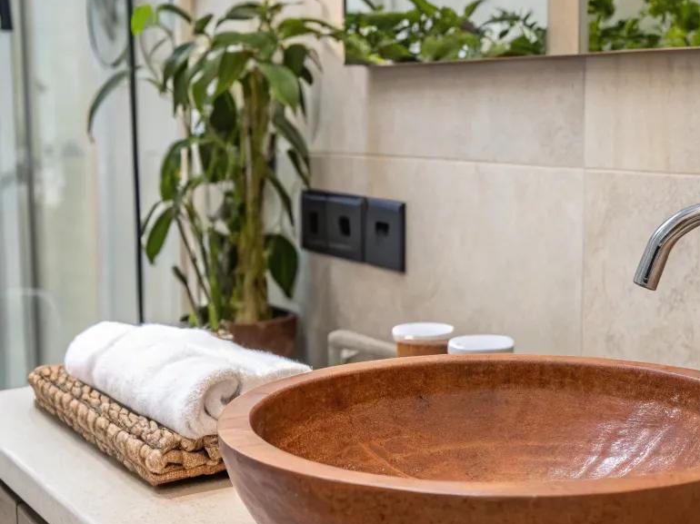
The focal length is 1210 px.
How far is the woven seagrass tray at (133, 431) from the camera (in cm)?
112.8
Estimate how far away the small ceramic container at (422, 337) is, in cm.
129.4
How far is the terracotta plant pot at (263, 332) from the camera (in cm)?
179.1
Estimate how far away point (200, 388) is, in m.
1.191
